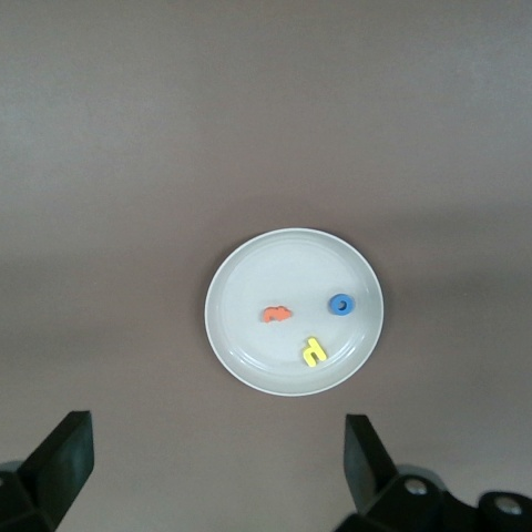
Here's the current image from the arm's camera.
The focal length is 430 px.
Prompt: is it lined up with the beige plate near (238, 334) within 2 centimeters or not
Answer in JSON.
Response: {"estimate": false}

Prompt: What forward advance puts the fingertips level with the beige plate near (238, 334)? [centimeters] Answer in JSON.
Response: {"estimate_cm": 33.4}

